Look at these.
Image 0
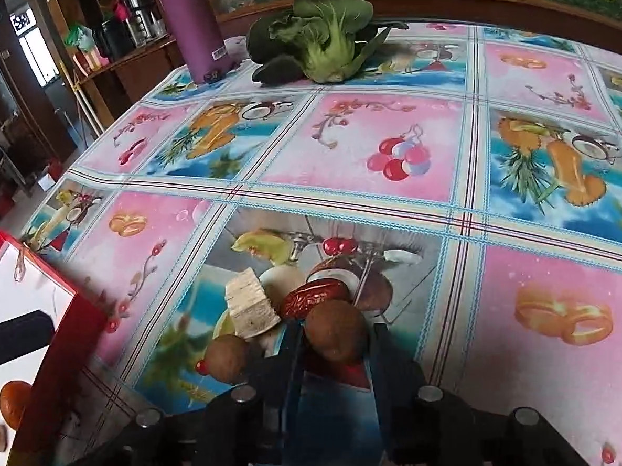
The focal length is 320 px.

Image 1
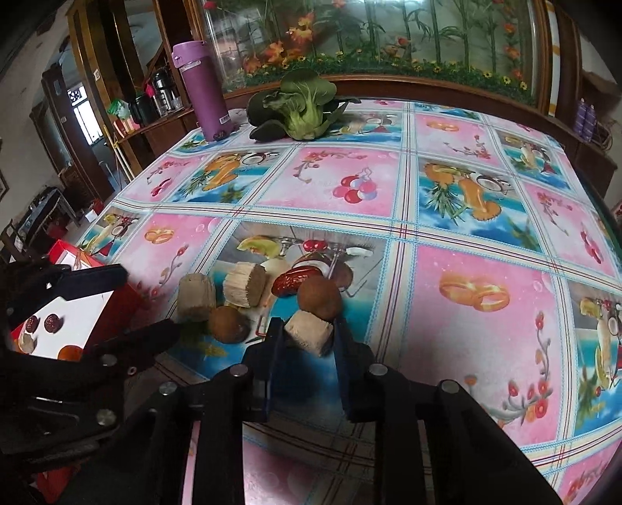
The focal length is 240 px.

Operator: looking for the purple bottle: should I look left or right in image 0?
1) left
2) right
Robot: 1) left
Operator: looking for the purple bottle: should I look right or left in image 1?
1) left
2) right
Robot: 1) left
